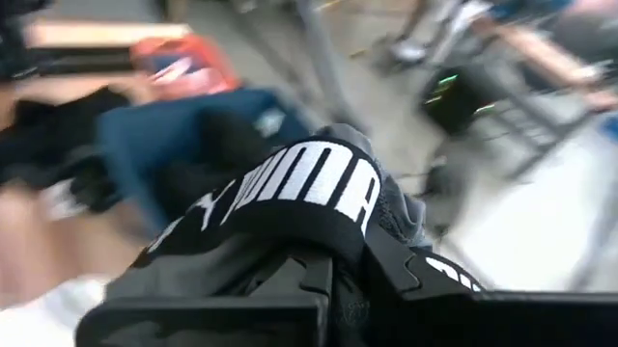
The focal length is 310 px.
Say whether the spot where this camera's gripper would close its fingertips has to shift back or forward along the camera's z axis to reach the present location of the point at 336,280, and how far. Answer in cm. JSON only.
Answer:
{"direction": "back", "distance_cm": 3.4}

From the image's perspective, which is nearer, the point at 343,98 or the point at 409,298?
the point at 409,298

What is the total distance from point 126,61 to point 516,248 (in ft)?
7.767

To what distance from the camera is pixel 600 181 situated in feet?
10.567

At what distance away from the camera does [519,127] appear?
8.918 feet

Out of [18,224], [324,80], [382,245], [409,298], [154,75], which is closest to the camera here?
[409,298]

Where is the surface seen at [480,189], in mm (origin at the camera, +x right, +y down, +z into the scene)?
(1275, 120, 2409)

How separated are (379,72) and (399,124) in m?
0.873

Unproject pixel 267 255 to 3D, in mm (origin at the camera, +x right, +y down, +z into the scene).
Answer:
(-13, 22, 84)

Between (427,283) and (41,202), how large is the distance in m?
0.535

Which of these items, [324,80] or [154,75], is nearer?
[154,75]

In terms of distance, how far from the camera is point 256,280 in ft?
0.277

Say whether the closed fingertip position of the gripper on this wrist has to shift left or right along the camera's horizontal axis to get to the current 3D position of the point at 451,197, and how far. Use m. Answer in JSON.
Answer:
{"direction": "right", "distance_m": 0.708}

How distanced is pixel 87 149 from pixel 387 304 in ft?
1.626

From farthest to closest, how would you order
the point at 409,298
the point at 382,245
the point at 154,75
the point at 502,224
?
the point at 502,224, the point at 154,75, the point at 382,245, the point at 409,298

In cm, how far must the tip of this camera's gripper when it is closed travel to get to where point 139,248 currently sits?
41.5

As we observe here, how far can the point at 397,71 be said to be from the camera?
345.3 cm

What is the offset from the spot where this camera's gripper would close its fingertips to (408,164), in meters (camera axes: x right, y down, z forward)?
(0.687, -0.090, 2.227)

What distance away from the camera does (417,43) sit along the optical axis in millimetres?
3590

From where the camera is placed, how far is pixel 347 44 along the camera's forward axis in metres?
3.453

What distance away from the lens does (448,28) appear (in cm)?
318.8

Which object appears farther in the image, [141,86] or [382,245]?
[141,86]

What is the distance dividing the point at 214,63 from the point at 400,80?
3.003m

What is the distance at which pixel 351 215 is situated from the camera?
8.5 cm

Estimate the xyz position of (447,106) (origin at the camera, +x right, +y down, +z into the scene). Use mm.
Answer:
(1170, -598, 2762)

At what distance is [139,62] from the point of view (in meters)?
0.661

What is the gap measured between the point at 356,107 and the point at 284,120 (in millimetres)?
2178
